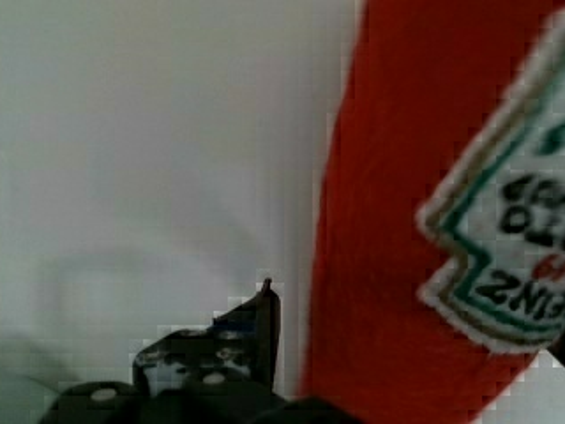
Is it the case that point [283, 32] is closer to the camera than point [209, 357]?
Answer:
No.
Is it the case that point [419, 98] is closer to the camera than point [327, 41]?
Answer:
Yes.
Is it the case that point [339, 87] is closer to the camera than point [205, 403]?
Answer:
No.
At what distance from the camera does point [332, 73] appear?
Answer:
18.3 centimeters.
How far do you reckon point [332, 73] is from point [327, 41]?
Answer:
1.1 centimeters.
